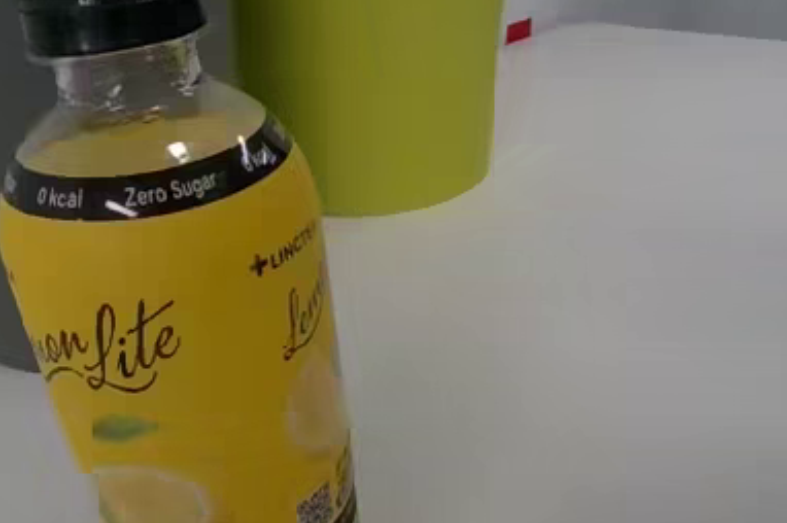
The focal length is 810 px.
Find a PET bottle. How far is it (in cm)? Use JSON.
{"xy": [184, 361], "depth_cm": 14.4}
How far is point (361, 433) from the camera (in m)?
0.336
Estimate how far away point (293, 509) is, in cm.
17.3
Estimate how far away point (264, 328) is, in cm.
14.8
